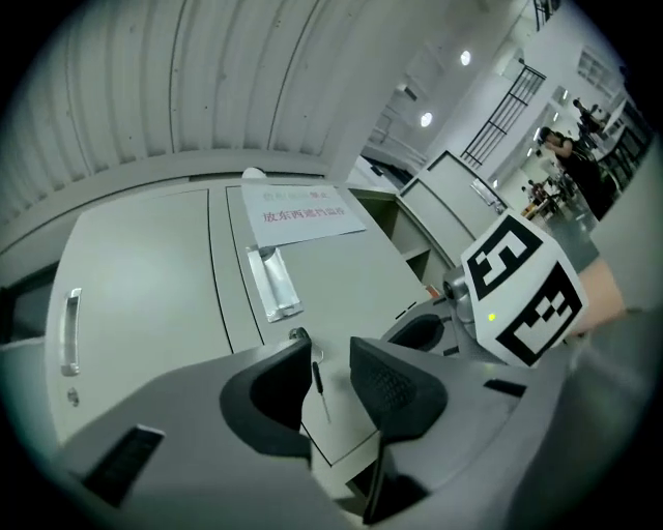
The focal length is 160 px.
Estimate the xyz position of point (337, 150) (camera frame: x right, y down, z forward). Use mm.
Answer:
(57, -971, 1190)

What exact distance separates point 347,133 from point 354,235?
127.3cm

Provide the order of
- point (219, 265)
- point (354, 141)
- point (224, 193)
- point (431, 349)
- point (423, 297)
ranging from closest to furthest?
point (431, 349) < point (219, 265) < point (224, 193) < point (423, 297) < point (354, 141)

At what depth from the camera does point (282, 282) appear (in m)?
0.191

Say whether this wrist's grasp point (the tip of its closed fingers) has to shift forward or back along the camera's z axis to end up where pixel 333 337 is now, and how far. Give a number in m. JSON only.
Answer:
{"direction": "forward", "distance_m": 0.066}

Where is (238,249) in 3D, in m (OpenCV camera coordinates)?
(-0.121, -0.017, 0.190)

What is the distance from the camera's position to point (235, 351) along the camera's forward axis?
0.427 ft

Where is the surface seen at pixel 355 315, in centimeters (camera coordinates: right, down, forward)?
(3.4, 7.1, 20.4)

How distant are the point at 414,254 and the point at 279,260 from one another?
403 millimetres

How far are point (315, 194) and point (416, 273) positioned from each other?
50.0 centimetres

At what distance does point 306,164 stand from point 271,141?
0.346 metres

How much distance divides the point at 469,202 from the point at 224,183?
658mm

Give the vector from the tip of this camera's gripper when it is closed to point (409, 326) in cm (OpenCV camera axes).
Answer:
(7.8, 1.7, 4.4)

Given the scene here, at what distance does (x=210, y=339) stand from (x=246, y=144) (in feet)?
4.717

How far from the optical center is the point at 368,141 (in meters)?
3.672

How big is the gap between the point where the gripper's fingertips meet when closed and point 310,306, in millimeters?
84

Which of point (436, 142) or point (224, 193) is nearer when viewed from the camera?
point (224, 193)

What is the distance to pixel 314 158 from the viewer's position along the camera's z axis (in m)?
1.299

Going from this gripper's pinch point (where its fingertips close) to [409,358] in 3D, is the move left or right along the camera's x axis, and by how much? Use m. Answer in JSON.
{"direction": "right", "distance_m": 0.033}

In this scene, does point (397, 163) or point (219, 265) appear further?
point (397, 163)

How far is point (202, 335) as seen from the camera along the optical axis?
0.405ft

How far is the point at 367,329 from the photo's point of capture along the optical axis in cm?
19.7

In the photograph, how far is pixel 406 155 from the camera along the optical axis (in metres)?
4.621

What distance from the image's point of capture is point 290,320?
0.169m

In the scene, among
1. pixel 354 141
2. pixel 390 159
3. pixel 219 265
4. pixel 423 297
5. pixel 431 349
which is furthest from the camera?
pixel 390 159

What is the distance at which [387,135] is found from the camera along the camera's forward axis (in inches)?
145.77

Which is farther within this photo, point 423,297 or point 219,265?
point 423,297
